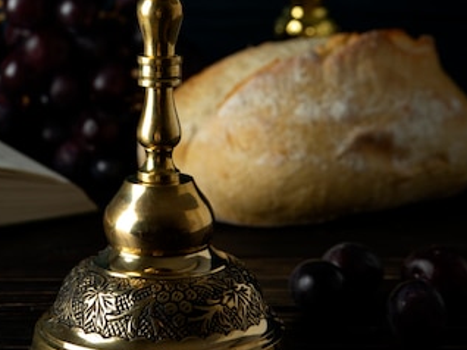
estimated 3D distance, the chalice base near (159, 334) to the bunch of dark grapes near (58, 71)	11.7 inches.
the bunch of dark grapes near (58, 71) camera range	38.6 inches.
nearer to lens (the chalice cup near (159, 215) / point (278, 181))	The chalice cup near (159, 215).
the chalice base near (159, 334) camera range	27.4 inches.
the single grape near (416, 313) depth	28.8 inches.
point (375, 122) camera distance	35.7 inches.
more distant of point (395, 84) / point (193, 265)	Point (395, 84).
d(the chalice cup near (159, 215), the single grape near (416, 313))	3.9 inches.
